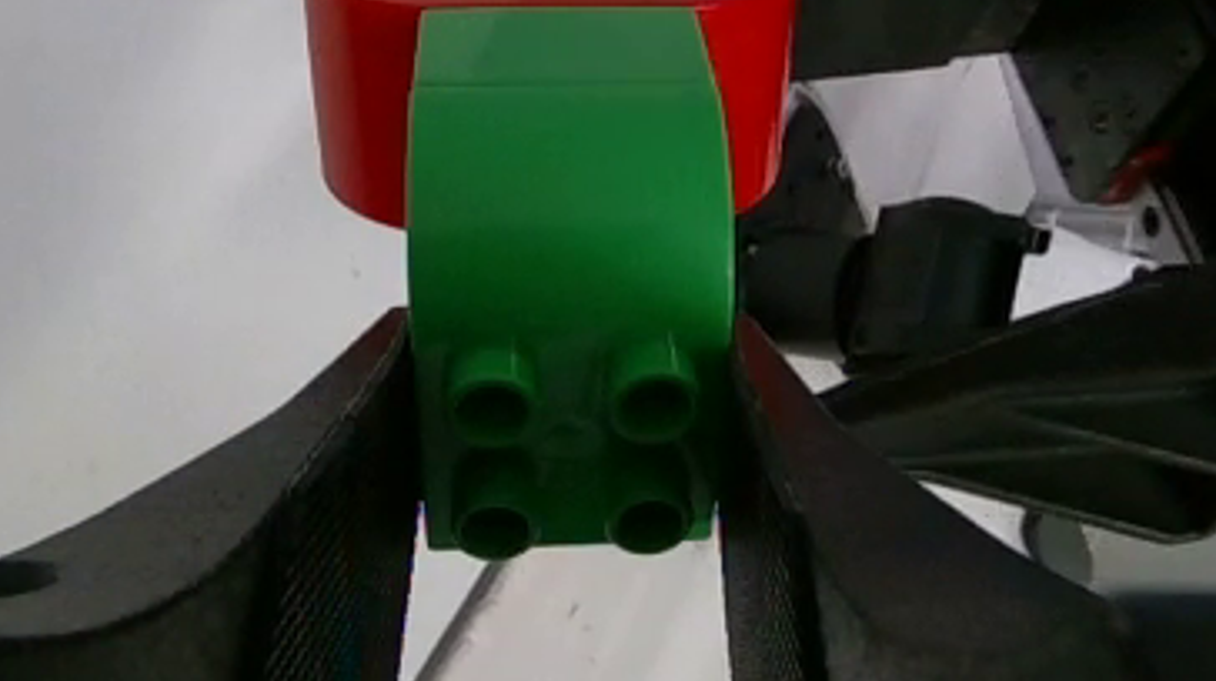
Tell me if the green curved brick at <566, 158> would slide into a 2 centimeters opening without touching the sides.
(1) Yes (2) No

2

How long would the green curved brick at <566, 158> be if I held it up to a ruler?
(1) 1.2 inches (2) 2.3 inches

2

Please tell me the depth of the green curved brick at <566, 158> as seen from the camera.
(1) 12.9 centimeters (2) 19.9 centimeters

1

